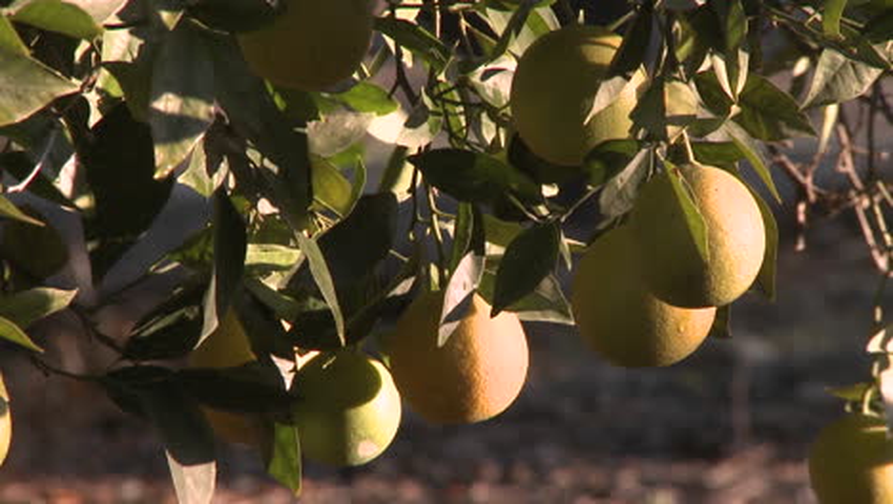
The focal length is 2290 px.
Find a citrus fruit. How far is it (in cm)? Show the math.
Location: (678, 243)
Endpoints: (680, 167), (718, 304)
Size in pixels = √((718 - 680)² + (304 - 167)²) = 142 px
Physical size ≈ 7.2 cm
Distance from the camera = focal length × physical size / size in pixels = 2290 × 7.2 / 142 = 116.1 cm
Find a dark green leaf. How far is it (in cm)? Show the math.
Location: (180, 96)
Endpoints: (165, 176), (189, 23)
Size in pixels = √((189 - 165)² + (176 - 23)²) = 155 px
Physical size ≈ 7.4 cm
Distance from the camera = focal length × physical size / size in pixels = 2290 × 7.4 / 155 = 109.3 cm
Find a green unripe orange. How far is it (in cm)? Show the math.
Location: (630, 310)
Endpoints: (581, 260), (684, 357)
Size in pixels = √((684 - 581)² + (357 - 260)²) = 141 px
Physical size ≈ 7.7 cm
Distance from the camera = focal length × physical size / size in pixels = 2290 × 7.7 / 141 = 125.1 cm
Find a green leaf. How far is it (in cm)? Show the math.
Location: (264, 130)
Endpoints: (214, 37), (310, 222)
Size in pixels = √((310 - 214)² + (222 - 37)²) = 208 px
Physical size ≈ 10.7 cm
Distance from the camera = focal length × physical size / size in pixels = 2290 × 10.7 / 208 = 117.8 cm
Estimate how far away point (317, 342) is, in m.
1.305
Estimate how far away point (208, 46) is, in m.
1.129
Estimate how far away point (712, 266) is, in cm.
115.2
